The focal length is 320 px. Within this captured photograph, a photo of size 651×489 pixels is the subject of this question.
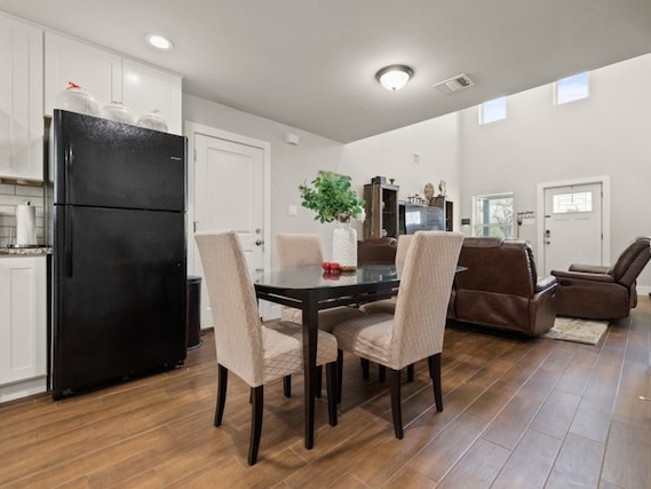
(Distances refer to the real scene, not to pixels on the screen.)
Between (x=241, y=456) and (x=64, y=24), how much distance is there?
287 centimetres

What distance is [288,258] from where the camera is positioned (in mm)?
2494

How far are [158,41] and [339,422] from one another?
2.80m

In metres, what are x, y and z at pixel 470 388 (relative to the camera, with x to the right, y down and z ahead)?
(0.92, 0.92, 2.04)

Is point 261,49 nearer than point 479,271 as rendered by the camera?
Yes

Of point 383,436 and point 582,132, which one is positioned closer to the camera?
point 383,436

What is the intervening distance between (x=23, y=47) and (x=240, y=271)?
2.26 metres

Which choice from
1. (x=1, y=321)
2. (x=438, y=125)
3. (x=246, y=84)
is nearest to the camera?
(x=1, y=321)

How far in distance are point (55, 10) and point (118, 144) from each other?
904 millimetres

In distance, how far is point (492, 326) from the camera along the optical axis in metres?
3.23

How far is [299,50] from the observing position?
8.04ft

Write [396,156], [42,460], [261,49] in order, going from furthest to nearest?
[396,156] → [261,49] → [42,460]

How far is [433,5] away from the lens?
1965mm

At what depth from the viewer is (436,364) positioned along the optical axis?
5.72 feet

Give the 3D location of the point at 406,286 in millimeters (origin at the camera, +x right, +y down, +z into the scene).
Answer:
(373, 194, 1470)

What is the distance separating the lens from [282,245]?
8.11 feet

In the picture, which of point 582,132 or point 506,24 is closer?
point 506,24

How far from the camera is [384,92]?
3116mm

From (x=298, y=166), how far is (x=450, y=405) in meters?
3.28

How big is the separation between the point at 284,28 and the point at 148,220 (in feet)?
5.29

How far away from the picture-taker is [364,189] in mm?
5090

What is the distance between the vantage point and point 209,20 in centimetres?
211

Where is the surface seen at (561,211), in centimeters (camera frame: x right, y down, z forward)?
(464, -65, 630)
